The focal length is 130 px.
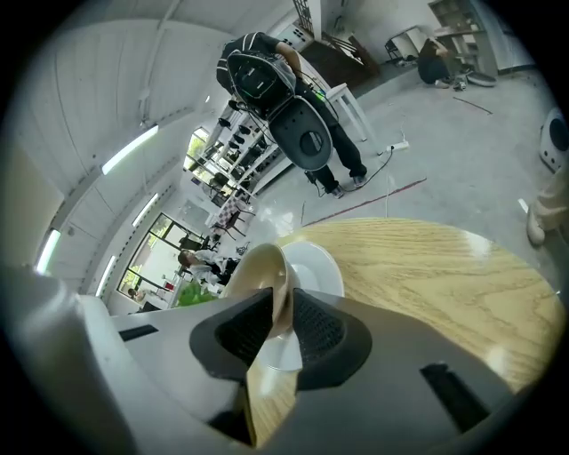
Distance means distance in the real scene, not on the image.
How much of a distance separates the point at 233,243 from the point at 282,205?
60.00 inches

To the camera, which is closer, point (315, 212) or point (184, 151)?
point (315, 212)

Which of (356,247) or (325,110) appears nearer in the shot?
(356,247)

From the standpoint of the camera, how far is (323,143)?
2.561 feet

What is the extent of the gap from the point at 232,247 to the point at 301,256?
289.2 centimetres

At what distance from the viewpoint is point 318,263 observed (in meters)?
0.140

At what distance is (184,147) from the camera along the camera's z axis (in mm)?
3234

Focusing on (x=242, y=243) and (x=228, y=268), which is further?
(x=242, y=243)

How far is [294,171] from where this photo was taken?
2.589 meters

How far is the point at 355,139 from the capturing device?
5.149 feet

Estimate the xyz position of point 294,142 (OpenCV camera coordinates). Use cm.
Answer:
(7.0, -55.3, 82.5)

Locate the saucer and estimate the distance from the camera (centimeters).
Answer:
(318, 267), 13.8 centimeters

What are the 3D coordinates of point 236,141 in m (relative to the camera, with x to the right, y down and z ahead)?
(-1.004, -1.715, 2.441)

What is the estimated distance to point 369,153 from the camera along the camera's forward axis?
1.236 m

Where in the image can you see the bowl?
(253,272)

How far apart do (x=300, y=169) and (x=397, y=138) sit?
1676mm

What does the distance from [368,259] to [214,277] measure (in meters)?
1.671

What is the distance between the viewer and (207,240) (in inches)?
145.00

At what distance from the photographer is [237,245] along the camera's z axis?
2563 millimetres
